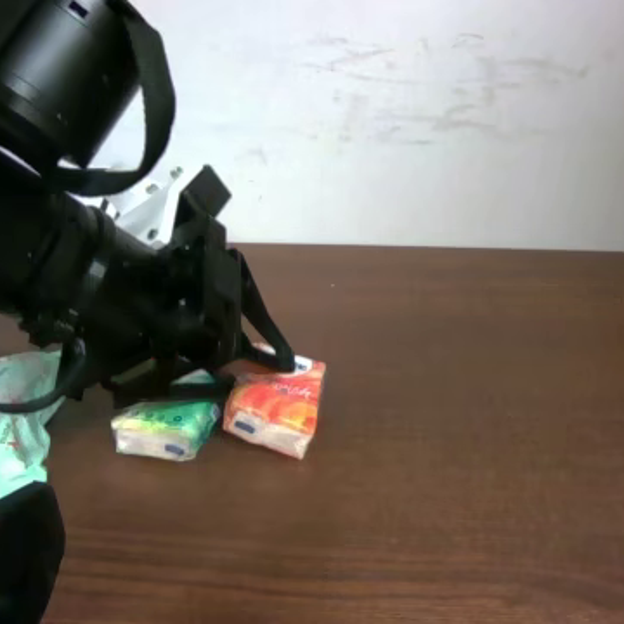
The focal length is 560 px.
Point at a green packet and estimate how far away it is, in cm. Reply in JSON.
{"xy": [162, 430], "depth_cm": 32.4}
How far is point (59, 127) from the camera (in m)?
0.20
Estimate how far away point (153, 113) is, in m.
0.21
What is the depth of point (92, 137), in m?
0.21
